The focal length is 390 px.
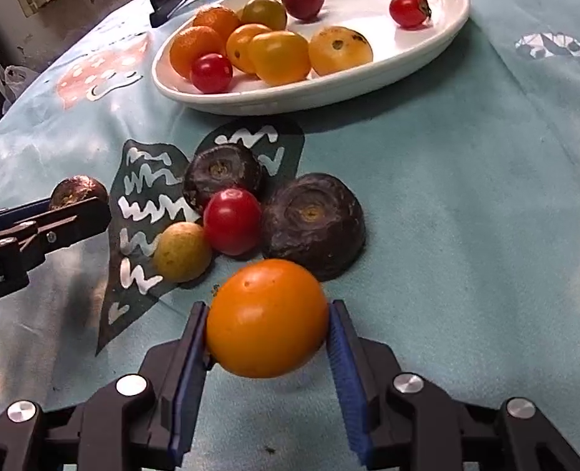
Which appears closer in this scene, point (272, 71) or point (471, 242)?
point (471, 242)

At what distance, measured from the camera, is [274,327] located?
10.2 cm

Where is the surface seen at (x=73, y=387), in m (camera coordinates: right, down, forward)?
(-0.105, 0.077, 0.157)

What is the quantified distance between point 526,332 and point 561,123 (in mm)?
117

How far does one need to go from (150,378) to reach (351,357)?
49mm

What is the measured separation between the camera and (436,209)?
0.16 meters

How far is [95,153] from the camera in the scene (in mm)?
286

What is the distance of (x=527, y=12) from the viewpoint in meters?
0.21

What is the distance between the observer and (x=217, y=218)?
0.17 meters

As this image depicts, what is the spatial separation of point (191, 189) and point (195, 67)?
114 millimetres

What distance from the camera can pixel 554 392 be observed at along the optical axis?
9.7 cm

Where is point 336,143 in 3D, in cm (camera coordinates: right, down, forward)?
(2.5, -4.9, 20.2)

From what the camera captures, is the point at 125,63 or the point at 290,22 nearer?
the point at 290,22

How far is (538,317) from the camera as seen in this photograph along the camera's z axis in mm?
115

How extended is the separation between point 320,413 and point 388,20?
0.936ft

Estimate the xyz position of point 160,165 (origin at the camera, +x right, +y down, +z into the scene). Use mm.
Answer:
(-84, -45, 237)

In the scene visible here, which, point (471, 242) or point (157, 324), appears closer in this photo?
point (471, 242)

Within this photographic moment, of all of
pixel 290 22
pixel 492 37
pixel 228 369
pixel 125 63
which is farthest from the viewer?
pixel 125 63

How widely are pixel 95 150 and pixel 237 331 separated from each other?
258 millimetres

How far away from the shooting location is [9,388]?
0.546 ft

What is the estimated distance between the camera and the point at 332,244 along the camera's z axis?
148 mm

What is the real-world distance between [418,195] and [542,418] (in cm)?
11.8

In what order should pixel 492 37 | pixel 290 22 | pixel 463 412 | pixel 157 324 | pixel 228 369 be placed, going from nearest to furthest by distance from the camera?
pixel 463 412 < pixel 228 369 < pixel 157 324 < pixel 492 37 < pixel 290 22
